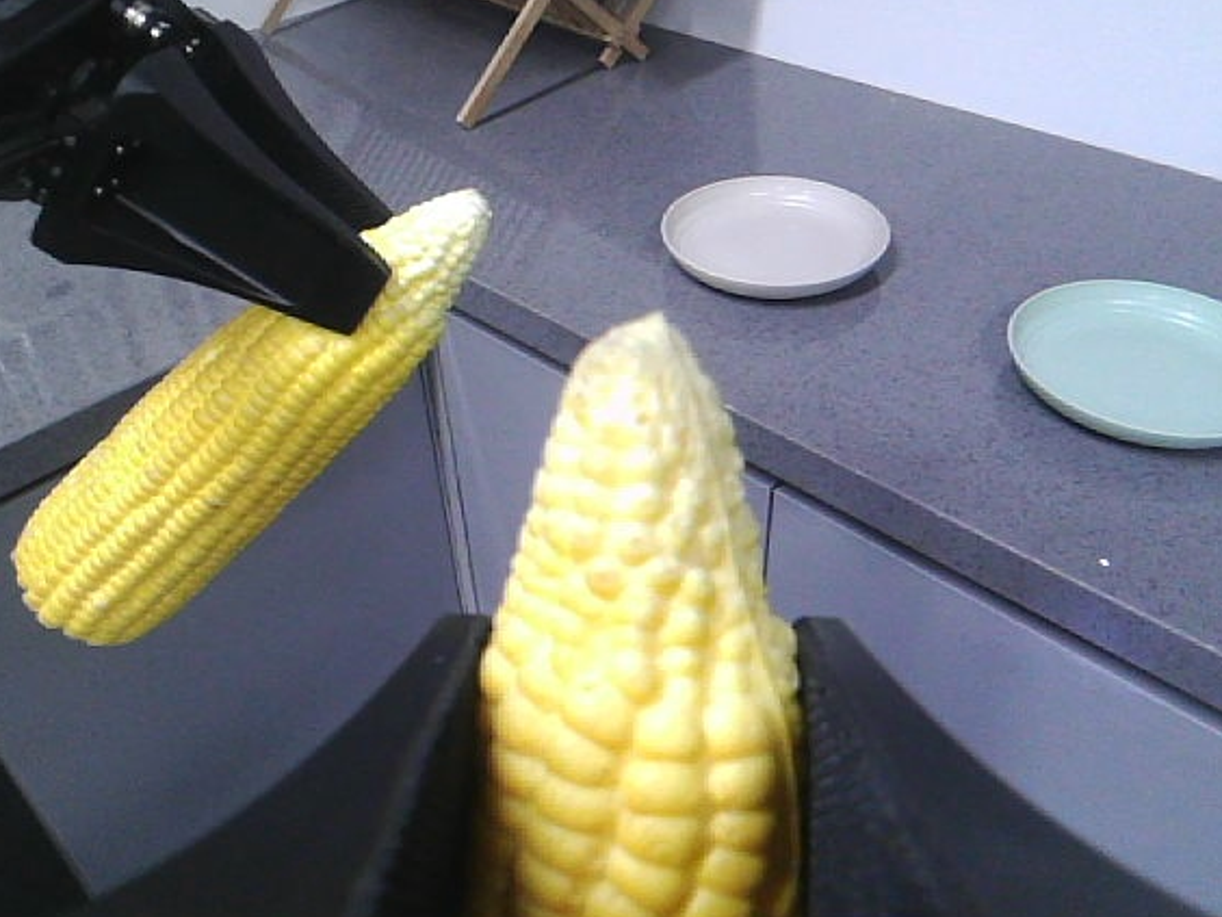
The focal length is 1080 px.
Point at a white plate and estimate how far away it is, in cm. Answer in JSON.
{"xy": [755, 235], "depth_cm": 100.4}
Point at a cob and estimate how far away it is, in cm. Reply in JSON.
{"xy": [263, 406], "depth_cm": 30.2}
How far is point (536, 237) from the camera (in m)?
1.016
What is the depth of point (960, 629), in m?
0.758
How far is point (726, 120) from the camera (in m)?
1.226
